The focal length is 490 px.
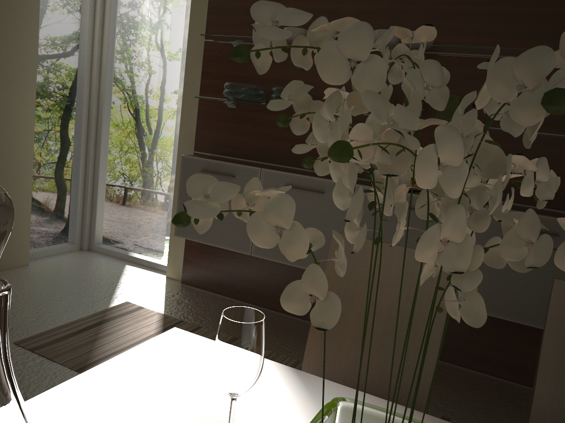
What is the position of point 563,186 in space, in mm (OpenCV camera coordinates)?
(1532, -137, 2666)

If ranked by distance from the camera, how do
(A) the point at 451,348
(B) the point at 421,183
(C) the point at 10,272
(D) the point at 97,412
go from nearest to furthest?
(B) the point at 421,183 → (D) the point at 97,412 → (A) the point at 451,348 → (C) the point at 10,272

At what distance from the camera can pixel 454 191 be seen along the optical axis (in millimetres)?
309

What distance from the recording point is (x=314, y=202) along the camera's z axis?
2.93 meters

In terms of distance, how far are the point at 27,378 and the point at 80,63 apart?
8.91 ft

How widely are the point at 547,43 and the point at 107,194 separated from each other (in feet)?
11.4

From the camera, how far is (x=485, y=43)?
276 cm

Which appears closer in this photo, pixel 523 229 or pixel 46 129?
pixel 523 229

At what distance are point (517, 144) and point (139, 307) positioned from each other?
2550 millimetres

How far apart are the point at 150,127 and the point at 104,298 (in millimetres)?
1460

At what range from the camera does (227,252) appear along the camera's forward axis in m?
3.63

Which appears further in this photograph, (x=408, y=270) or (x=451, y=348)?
(x=451, y=348)

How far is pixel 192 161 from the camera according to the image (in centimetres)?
327

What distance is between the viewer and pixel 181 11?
378cm

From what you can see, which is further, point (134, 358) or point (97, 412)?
point (134, 358)

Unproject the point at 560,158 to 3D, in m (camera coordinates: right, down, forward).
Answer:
(1.51, -0.29, 2.66)

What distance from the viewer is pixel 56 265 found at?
153 inches

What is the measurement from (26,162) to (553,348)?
361cm

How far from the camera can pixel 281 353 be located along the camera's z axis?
9.44 ft

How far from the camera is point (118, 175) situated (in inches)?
166

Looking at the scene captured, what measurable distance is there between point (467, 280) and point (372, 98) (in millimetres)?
162

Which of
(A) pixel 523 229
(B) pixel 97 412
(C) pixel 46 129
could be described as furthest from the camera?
(C) pixel 46 129

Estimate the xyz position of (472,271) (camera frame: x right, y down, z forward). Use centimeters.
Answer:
(13, 4, 35)
